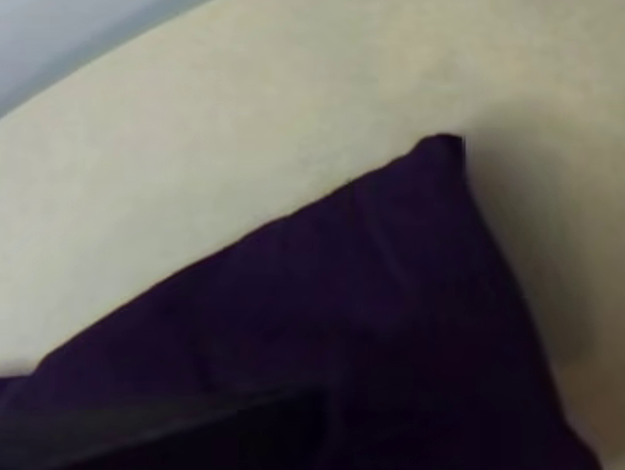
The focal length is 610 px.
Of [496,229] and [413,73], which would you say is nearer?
[496,229]

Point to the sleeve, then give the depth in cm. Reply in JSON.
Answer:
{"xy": [450, 321], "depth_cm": 12.5}

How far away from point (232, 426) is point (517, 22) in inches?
5.33

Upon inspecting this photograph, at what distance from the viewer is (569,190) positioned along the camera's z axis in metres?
0.143

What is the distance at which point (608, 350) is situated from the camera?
13.0 cm

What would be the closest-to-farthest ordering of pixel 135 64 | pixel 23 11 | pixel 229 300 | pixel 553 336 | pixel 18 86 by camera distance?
1. pixel 553 336
2. pixel 229 300
3. pixel 135 64
4. pixel 23 11
5. pixel 18 86

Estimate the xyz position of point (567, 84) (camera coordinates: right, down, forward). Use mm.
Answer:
(66, -41, 149)

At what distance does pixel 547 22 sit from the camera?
155 mm

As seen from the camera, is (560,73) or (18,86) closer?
(560,73)

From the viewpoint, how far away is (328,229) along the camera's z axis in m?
0.148

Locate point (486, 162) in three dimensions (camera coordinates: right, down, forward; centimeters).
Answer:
(4.5, -1.9, 15.6)

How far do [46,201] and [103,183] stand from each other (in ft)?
0.135

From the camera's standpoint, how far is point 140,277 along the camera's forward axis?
0.693ft

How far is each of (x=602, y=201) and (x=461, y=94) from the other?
0.165 ft

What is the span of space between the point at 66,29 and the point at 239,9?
134mm

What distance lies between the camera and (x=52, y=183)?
253mm

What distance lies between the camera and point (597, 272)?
135 millimetres

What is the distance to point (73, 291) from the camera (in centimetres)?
23.1
